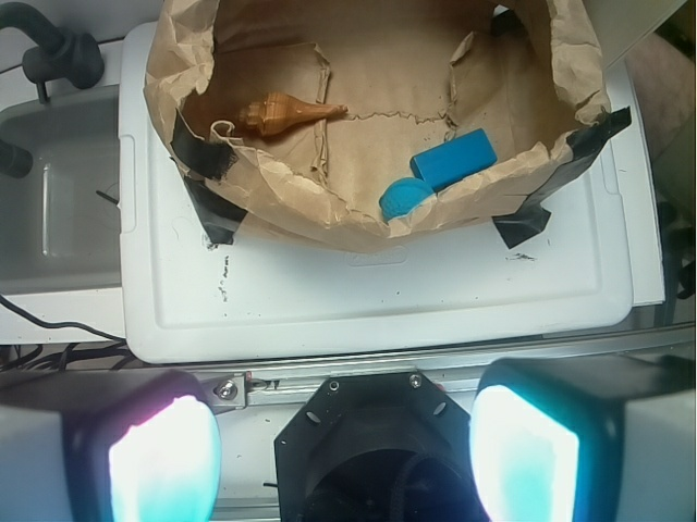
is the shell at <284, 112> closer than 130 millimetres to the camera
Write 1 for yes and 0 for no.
0
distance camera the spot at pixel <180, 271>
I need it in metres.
0.286 metres.
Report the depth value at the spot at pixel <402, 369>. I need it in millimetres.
270 millimetres.
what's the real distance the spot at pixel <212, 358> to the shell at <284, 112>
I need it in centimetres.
19.8 centimetres.
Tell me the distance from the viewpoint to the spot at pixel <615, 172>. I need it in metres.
0.285 metres.
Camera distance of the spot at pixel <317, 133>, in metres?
0.285 metres.
